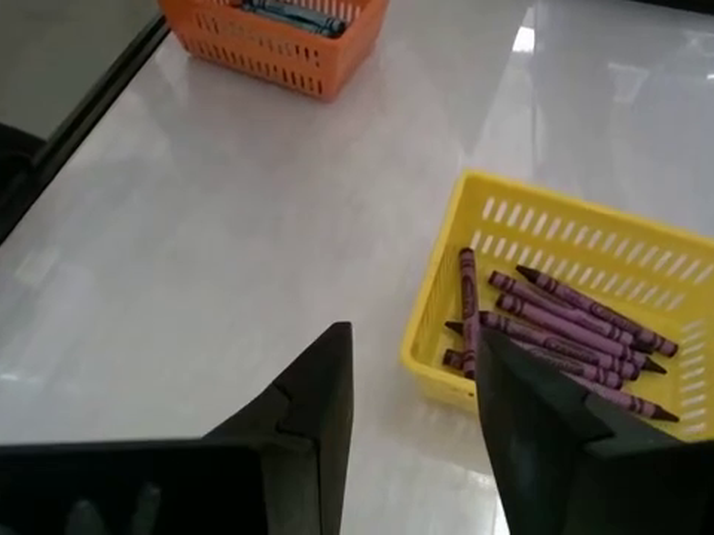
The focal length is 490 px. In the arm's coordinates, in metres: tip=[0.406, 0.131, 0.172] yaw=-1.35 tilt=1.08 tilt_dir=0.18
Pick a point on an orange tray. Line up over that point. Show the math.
Orange tray: at (269, 43)
Spot straight below the gripper: (376, 514)
Offset right in the picture: about -0.076 m
Offset up in the picture: about 0.271 m
Picture right, in the arm's axes = (cos(yaw), sin(yaw)) = (cos(-1.35), sin(-1.35)) = (0.219, -0.976)
Picture up, in the arm's axes = (-sin(yaw), cos(yaw)) = (0.976, 0.219)
Move = offset right * picture right + offset up * picture up = -0.076 * (0.219, -0.976) + 0.271 * (0.976, 0.219) = (0.248, 0.134) m
Target = tip + move = (0.406, 0.131) + (0.248, 0.134) = (0.654, 0.265) m
Length of the move = sqrt(0.248^2 + 0.134^2) = 0.282 m
Already lined up (within 0.02 m)? 0.282 >= 0.02, so no
